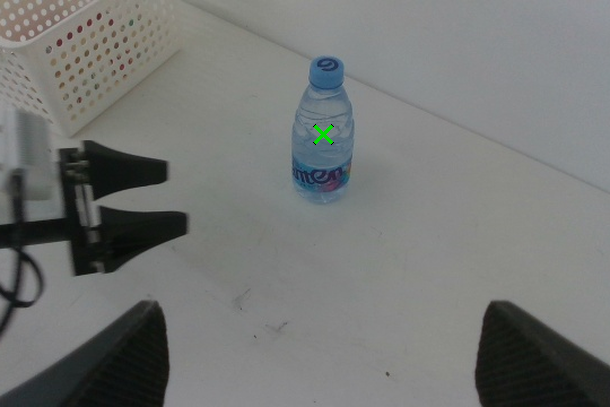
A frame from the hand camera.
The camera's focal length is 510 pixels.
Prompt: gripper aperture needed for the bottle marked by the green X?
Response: ~0.061 metres.

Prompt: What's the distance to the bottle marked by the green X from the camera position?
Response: ~0.490 metres.

